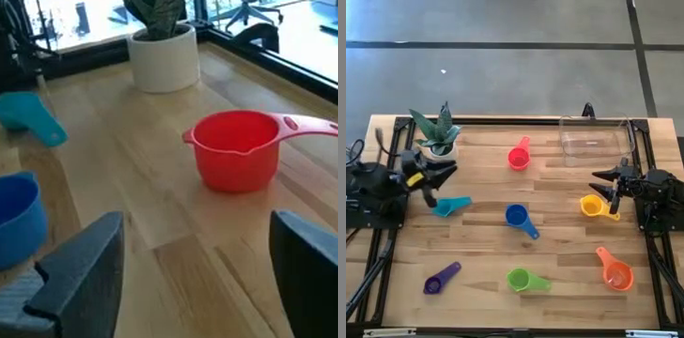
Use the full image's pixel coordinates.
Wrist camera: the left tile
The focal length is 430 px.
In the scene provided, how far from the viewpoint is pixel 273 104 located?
0.53 metres

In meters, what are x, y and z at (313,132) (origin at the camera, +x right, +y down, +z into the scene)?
(0.126, -0.032, 0.372)

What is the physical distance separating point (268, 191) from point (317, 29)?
11.936 ft

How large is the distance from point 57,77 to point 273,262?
683mm

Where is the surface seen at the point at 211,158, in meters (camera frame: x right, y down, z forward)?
(0.036, -0.009, 0.366)

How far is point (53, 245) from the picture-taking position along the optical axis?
0.35 m

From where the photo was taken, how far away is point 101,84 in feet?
2.18

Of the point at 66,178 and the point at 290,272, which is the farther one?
the point at 66,178

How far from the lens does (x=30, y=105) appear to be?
54.1 cm

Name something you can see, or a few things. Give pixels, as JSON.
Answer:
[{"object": "red cup", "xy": [238, 153]}]

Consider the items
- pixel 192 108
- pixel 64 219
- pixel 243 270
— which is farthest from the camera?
pixel 192 108

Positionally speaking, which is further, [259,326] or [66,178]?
[66,178]

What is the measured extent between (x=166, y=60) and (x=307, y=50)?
302.8 centimetres

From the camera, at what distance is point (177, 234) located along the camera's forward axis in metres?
0.35

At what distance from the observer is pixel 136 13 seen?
1.855 feet

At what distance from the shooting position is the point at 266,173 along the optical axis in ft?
1.23

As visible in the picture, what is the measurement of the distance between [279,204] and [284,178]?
39mm

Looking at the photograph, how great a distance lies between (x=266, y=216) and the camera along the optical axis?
35.2cm
